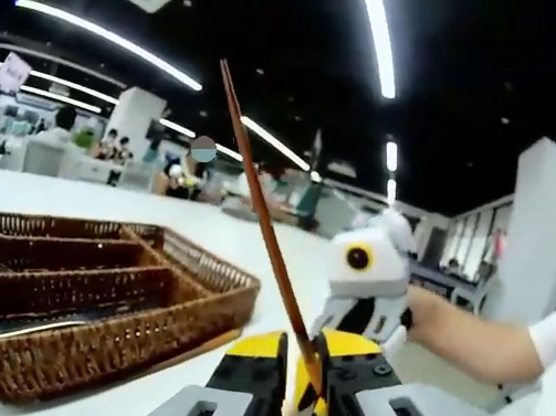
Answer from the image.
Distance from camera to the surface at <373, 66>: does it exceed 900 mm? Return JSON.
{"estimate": true}
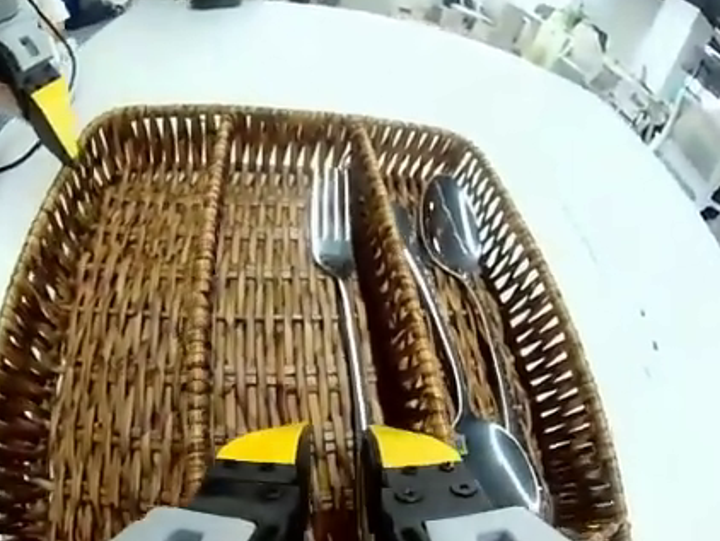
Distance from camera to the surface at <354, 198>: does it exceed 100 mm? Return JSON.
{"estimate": true}
